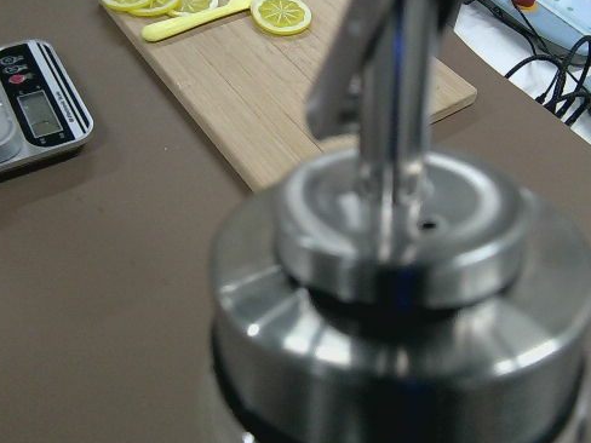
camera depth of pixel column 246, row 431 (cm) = 18.8
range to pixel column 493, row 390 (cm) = 15.4
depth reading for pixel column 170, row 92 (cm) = 51.3
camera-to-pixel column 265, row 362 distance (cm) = 16.7
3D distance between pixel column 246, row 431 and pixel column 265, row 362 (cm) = 3.6
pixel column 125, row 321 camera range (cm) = 37.4
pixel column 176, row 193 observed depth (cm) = 44.2
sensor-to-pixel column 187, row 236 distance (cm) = 41.8
